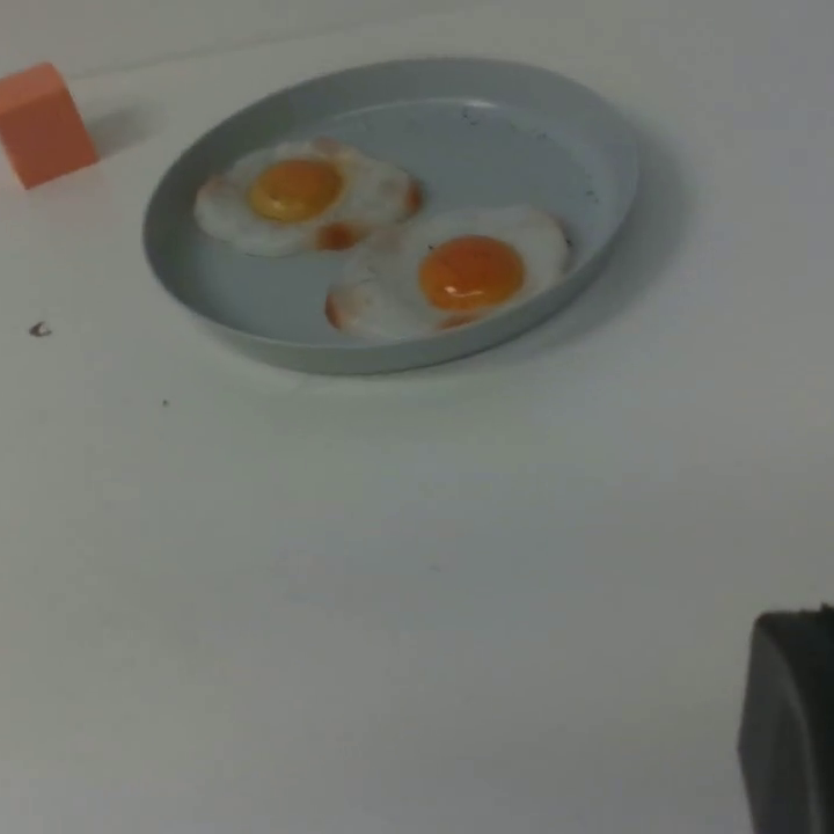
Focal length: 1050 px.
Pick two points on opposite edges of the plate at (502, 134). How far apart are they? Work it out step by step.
Real size ≈ 18.3 cm
Edges: (150, 265), (637, 167)
Size in pixels = √((637 − 150)² + (265 − 167)²) = 497 px
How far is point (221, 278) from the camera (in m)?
0.39
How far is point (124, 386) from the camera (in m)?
0.37
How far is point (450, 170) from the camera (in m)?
0.42
